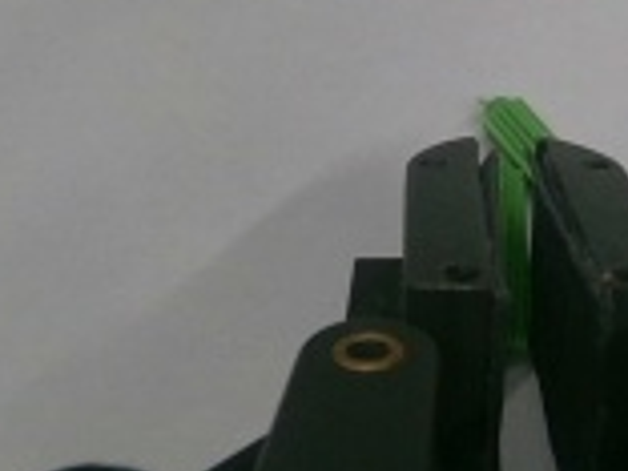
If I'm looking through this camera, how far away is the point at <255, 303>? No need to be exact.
11 centimeters
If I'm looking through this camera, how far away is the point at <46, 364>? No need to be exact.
11 centimeters
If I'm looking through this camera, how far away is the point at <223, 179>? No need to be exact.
12 centimeters
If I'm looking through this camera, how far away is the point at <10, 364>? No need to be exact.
11 centimeters
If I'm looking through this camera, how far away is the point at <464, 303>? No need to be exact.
7 centimeters
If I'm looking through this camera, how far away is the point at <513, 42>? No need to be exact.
12 centimeters
